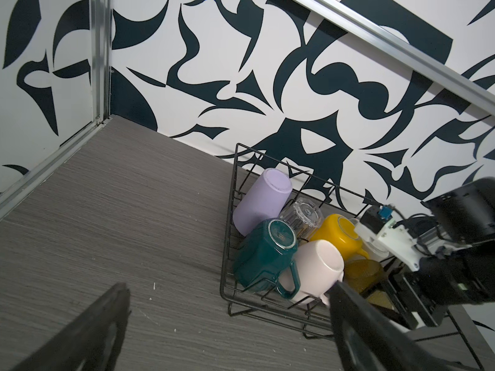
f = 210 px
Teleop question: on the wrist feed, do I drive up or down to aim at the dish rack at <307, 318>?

Down, in the camera frame.

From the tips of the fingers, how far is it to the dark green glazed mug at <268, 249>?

I estimate 22 cm.

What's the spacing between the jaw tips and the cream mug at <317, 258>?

About 28 cm.

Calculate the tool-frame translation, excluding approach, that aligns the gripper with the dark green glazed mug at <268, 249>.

The gripper should go 6 cm to the right and 14 cm down.

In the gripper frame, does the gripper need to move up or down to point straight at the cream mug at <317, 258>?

In the gripper's own frame, pointing straight at the cream mug at <317, 258> requires the gripper to move down.

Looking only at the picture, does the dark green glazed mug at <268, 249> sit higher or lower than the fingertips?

In the picture, the dark green glazed mug at <268, 249> appears higher than the fingertips.

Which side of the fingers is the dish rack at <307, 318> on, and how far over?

Best guess: 15 cm to the right.

